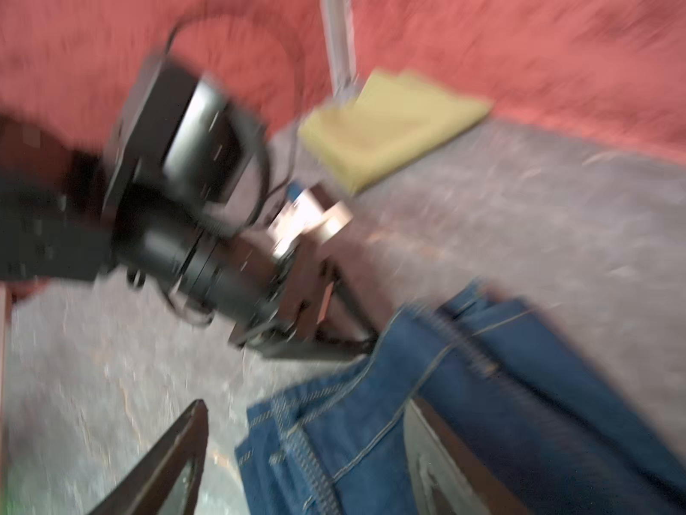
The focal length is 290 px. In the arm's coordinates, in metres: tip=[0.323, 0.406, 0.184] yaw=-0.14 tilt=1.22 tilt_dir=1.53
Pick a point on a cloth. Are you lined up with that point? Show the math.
Cloth: at (474, 400)
Spot straight below the gripper: (356, 477)
Offset right in the picture ≈ 0.082 m
Offset up in the picture ≈ 0.035 m
Picture right, in the arm's axes = (cos(yaw), sin(yaw)) = (cos(-0.14), sin(-0.14)) = (0.990, -0.140)
Picture up, in the arm's axes = (-sin(yaw), cos(yaw)) = (0.140, 0.990)
Move = offset right × picture right + offset up × picture up = 0.082 × (0.990, -0.140) + 0.035 × (0.140, 0.990) = (0.086, 0.023) m
New position = tip + move = (0.323, 0.406) + (0.086, 0.023) = (0.409, 0.429) m
Length of the move = √(0.086² + 0.023²) = 0.089 m
Lined up (within 0.02 m)? 0.089 ≥ 0.02, so no
